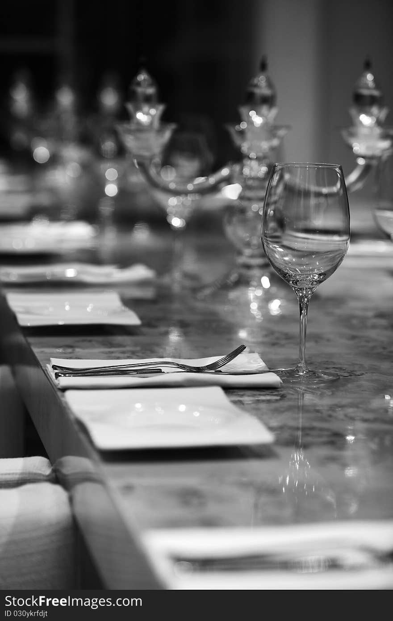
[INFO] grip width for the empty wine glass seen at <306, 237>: 0.09m
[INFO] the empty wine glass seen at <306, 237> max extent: 0.22m
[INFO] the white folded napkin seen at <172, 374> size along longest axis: 0.23m
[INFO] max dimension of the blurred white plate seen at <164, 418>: 0.18m
